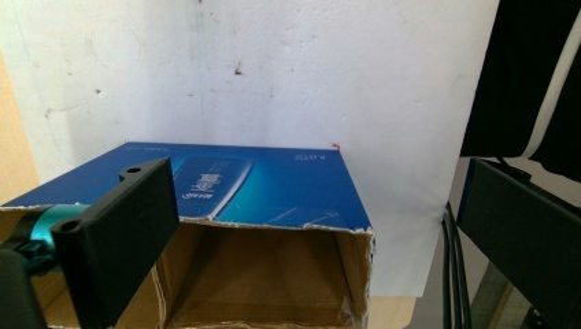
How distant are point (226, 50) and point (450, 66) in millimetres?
236

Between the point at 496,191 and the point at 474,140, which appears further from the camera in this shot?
the point at 474,140

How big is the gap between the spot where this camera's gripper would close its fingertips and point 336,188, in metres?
0.137

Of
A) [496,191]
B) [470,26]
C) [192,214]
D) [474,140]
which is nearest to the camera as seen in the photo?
[496,191]

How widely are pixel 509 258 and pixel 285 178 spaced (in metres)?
0.191

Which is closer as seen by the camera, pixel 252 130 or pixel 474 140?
pixel 252 130

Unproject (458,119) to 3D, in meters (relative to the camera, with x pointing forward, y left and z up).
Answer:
(0.333, -0.189, 0.050)

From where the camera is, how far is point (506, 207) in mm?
81

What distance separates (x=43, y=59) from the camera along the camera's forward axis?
310 millimetres

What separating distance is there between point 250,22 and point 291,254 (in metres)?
0.241

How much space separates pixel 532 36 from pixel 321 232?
1.168 ft

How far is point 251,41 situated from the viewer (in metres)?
0.304

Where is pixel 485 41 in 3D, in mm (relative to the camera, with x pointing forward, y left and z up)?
(304, -201, 127)

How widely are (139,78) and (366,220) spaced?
0.275 m

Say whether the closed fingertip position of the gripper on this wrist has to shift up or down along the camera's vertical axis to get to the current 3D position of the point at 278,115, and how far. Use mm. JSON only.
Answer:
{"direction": "up", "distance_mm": 62}

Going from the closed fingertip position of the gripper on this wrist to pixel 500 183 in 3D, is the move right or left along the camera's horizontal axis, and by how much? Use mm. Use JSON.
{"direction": "right", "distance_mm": 50}

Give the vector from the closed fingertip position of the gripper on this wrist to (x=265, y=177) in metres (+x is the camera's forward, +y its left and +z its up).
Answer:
(0.147, 0.032, -0.004)

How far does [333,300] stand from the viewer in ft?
0.832

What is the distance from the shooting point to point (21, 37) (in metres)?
0.302

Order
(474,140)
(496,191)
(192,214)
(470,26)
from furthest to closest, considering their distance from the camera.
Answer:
1. (474,140)
2. (470,26)
3. (192,214)
4. (496,191)

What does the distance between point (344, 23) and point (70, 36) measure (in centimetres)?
28.0

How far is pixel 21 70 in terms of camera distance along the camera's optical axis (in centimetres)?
31.4

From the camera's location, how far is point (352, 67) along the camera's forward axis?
1.030 ft

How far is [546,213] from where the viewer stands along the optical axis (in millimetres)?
70

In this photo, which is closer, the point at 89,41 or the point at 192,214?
the point at 192,214

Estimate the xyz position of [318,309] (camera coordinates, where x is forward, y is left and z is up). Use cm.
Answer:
(24.5, -2.3, -11.9)

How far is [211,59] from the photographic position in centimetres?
31.0
